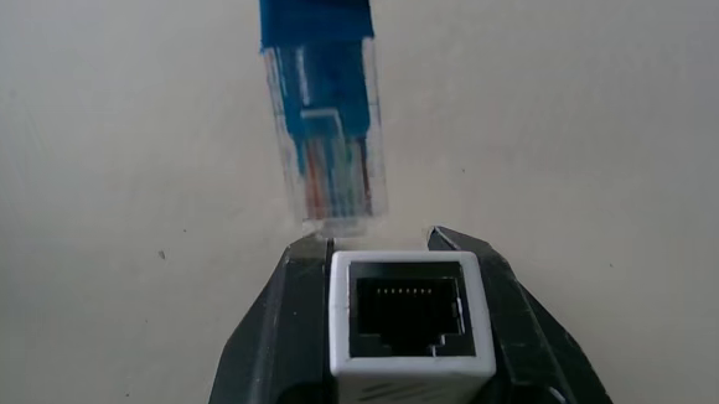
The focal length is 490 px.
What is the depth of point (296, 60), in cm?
6.1
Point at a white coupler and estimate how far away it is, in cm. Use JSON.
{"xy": [412, 330], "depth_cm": 7.1}
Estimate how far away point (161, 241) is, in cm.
10.8
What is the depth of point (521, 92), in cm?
12.6
